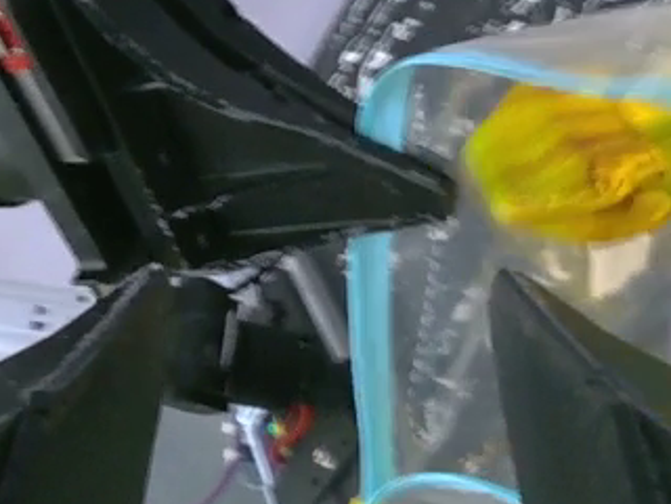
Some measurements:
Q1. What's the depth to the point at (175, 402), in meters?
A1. 0.572

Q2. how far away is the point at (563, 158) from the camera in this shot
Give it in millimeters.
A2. 227

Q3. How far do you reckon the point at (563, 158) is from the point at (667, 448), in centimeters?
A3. 16.4

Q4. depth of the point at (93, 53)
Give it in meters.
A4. 0.206

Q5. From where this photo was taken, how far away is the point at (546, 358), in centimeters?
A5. 10.8

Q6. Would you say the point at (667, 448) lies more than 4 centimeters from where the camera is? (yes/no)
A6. yes

